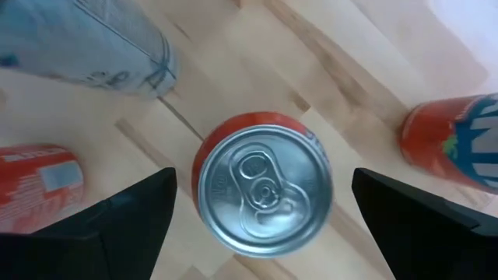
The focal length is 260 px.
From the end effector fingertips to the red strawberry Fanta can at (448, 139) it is 5 inches.
